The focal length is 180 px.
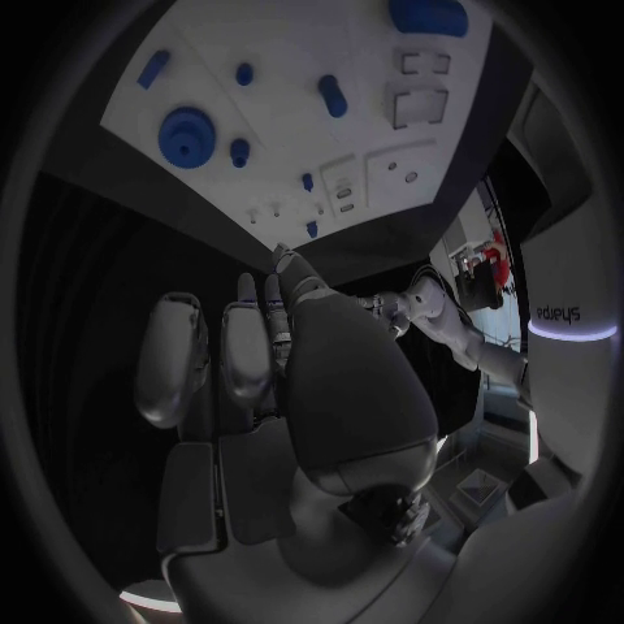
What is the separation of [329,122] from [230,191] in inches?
6.03

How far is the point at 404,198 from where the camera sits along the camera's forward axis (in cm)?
28.3

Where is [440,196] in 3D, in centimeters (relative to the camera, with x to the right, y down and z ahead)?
(28.8, -20.0, 28.4)

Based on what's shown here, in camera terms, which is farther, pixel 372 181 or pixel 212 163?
pixel 372 181

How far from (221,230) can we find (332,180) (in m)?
0.213

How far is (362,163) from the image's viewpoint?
210 millimetres

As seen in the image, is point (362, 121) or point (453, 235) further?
point (453, 235)

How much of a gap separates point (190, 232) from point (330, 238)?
1.015ft

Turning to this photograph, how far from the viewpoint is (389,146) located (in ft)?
0.601

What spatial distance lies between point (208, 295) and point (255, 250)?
0.464 m

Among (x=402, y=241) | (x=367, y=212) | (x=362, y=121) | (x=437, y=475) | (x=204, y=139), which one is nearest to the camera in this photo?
(x=204, y=139)

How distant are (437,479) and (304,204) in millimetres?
3310

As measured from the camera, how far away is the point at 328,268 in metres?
0.586

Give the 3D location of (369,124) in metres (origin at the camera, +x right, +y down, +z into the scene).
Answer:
(0.074, -0.180, 0.155)

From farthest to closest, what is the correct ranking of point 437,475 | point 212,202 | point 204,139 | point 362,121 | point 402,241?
point 437,475, point 402,241, point 212,202, point 362,121, point 204,139

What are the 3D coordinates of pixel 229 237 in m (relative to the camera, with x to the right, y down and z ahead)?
(-0.159, -0.121, 0.323)

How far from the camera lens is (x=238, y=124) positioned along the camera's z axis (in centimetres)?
13.4

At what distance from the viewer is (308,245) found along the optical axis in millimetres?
419

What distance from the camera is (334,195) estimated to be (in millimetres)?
260

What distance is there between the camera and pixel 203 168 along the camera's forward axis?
167mm

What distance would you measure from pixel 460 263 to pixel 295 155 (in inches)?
73.18

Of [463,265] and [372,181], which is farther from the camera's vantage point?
[463,265]

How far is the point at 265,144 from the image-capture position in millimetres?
156
